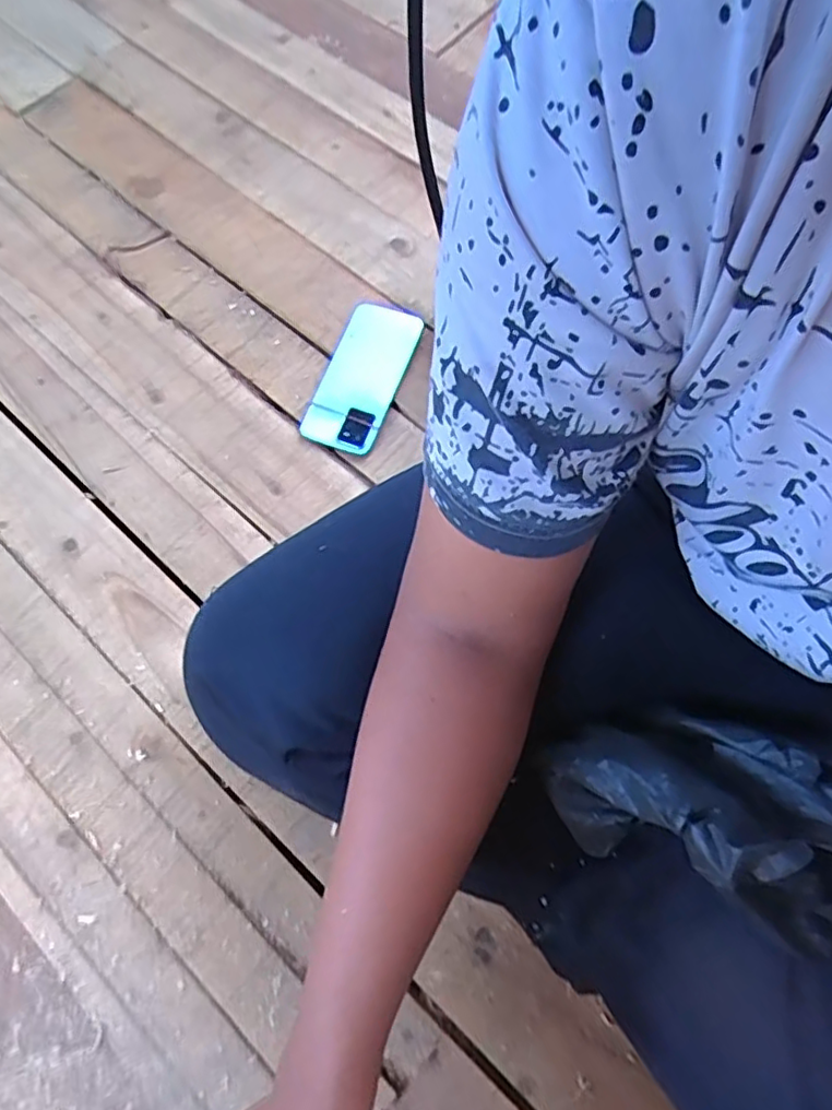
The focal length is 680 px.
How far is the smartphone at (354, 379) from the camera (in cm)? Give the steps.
Edge pixels: (393, 308), (331, 448)
Actual size across the line of sight ≈ 15.4 cm
Size in pixels = √((393 − 331)² + (448 − 308)²) = 153 px
Distance = focal length × actual size / size in pixels = 680 × 15.4 / 153 = 68.4 cm
